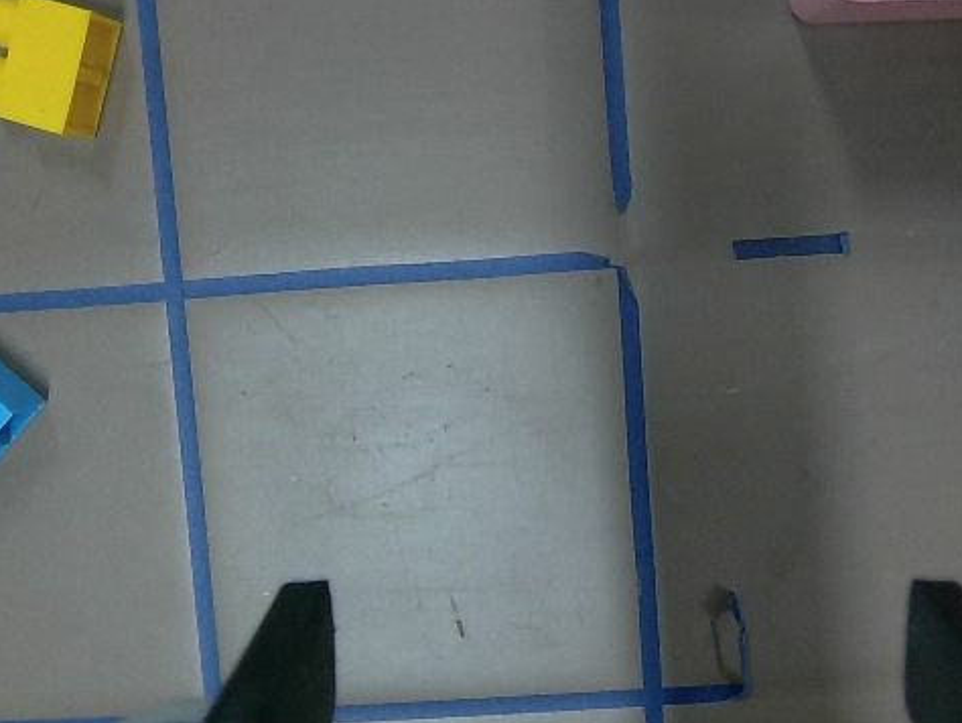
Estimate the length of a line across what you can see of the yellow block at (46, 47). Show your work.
Actual size ≈ 6.1 cm
Edges: (28, 124), (57, 3)
Size in pixels = sqrt((57 - 28)^2 + (124 - 3)^2) = 124 px
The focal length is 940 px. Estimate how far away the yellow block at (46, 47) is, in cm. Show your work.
Distance = focal length * actual size / size in pixels = 940 * 6.1 / 124 = 46.2 cm
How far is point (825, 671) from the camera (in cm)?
50.5
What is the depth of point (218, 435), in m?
0.50
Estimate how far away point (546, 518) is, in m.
0.50
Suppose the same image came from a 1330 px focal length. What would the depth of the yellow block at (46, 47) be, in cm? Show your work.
Distance = focal length * actual size / size in pixels = 1330 * 6.1 / 124 = 65.4 cm
